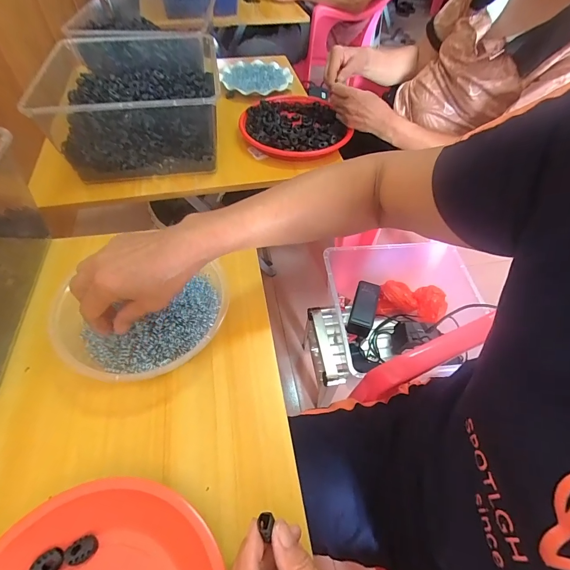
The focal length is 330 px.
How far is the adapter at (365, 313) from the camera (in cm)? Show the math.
Endpoints: (372, 283), (356, 336)
Real span ≈ 12.7 cm
Apparent span = √((372 - 356)² + (336 - 283)²) = 55 px
Distance from the camera = focal length × real span / apparent span = 330 × 12.7 / 55 = 76.2 cm
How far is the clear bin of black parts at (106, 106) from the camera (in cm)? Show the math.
Endpoints: (17, 105), (216, 105)
Real span ≈ 39.8 cm
Apparent span = 216 - 17 = 199 px
Distance from the camera = focal length × real span / apparent span = 330 × 39.8 / 199 = 66.0 cm
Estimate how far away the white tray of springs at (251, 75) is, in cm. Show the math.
Endpoints: (219, 77), (293, 77)
Real span ≈ 19.8 cm
Apparent span = 293 - 219 = 74 px
Distance from the camera = focal length × real span / apparent span = 330 × 19.8 / 74 = 88.3 cm
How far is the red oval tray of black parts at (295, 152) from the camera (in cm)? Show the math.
Endpoints: (239, 126), (354, 130)
Real span ≈ 25.3 cm
Apparent span = √((354 - 239)² + (130 - 126)²) = 115 px
Distance from the camera = focal length × real span / apparent span = 330 × 25.3 / 115 = 72.6 cm
